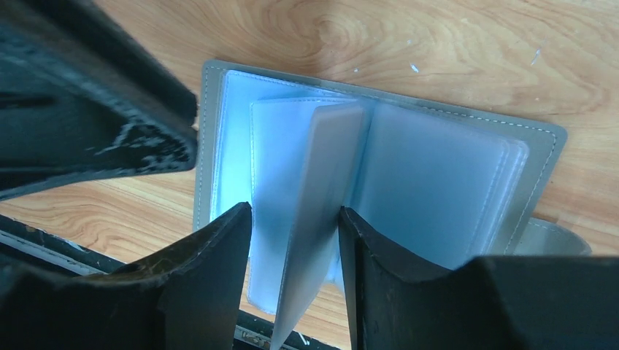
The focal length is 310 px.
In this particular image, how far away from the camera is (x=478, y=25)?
0.12 m

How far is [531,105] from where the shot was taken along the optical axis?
0.13m

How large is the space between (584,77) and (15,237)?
1.187ft

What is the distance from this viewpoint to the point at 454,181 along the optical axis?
12.5 centimetres

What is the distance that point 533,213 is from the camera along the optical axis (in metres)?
0.14

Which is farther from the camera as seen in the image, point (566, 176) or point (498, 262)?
point (566, 176)

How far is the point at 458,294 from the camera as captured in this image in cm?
3.8

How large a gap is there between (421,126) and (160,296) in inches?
4.22

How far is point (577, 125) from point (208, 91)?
16.4 centimetres

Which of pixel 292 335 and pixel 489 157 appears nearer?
pixel 489 157

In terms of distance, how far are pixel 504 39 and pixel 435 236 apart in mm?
84

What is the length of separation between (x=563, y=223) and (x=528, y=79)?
6.6cm

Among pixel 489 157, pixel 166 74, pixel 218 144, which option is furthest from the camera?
pixel 218 144

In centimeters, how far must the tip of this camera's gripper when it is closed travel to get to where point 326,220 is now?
2.1

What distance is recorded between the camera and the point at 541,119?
12.8 cm

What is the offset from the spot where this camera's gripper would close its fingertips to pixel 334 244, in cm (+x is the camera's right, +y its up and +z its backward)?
(2.0, -1.7, -0.6)

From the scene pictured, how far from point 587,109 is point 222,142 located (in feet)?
0.52

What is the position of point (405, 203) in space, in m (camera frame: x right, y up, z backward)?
(0.042, -0.013, -0.133)

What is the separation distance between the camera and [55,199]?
8.08 inches

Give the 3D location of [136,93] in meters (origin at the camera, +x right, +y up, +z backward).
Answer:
(-0.038, 0.018, -0.069)

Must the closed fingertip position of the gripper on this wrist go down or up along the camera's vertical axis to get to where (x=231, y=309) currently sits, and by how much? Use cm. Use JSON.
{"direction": "down", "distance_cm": 3.0}

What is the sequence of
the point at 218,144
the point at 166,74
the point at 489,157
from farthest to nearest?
1. the point at 218,144
2. the point at 489,157
3. the point at 166,74

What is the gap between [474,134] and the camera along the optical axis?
118 mm

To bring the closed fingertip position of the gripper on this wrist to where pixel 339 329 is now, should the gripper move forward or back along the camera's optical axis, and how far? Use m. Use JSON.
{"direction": "forward", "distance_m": 0.032}

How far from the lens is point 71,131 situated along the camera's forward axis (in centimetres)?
6.8

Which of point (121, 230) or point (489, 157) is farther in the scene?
point (121, 230)

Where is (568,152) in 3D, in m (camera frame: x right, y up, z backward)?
(0.109, 0.009, -0.129)
